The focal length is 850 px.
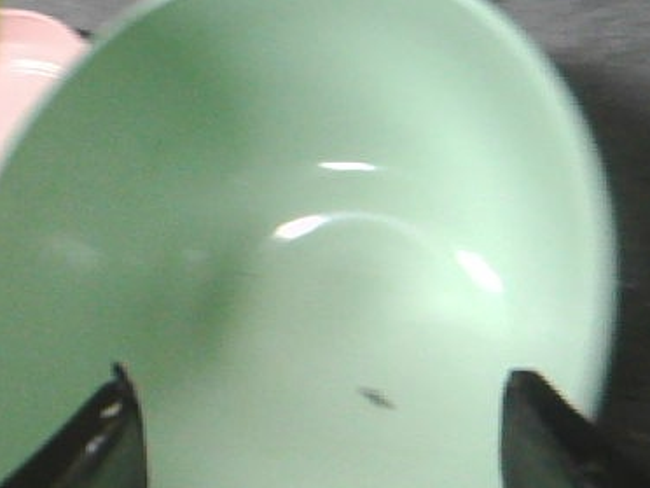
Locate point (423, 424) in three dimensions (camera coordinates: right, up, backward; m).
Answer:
(0.031, -0.057, -0.275)

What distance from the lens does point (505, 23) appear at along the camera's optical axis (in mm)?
213

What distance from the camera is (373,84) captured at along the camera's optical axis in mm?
273

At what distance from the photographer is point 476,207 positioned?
27.7 cm

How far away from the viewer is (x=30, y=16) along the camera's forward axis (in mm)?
408

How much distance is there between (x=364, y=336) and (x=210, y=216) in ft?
0.238

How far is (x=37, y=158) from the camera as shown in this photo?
0.282 metres

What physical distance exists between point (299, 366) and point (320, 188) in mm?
64

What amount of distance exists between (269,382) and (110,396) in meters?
0.198

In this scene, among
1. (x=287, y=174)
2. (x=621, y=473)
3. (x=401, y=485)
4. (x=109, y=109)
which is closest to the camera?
(x=621, y=473)

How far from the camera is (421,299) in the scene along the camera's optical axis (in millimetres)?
291

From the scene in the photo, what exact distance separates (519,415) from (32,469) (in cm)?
5.4

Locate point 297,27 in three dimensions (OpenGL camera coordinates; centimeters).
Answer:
(-0.9, 6.8, -26.6)

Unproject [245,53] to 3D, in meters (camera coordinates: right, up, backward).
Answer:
(-0.026, 0.063, -0.282)

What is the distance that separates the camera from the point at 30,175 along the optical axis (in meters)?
0.282

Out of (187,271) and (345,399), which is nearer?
(345,399)

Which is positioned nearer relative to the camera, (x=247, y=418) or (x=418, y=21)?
(x=418, y=21)

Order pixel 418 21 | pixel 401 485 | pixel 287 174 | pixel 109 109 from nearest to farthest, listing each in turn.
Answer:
pixel 418 21 → pixel 401 485 → pixel 109 109 → pixel 287 174

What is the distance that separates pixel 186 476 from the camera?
0.934 ft

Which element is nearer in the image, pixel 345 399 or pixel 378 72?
pixel 378 72

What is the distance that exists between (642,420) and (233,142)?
0.529 feet

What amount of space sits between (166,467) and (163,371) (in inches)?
1.37

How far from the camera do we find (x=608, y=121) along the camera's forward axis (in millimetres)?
295
